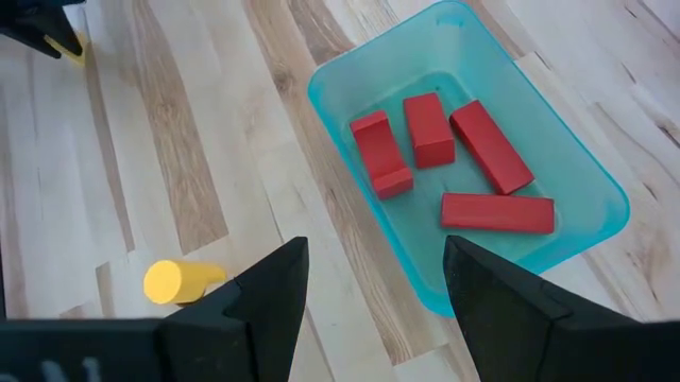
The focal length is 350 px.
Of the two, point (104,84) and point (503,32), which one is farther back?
My answer is point (104,84).
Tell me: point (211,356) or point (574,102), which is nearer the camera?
Point (211,356) is nearer the lens.
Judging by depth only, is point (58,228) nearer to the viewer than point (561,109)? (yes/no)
No
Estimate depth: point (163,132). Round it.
34 centimetres or so.
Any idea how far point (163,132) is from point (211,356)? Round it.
I'd say 35 centimetres.
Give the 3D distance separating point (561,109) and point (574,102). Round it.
Close to 1 centimetre.
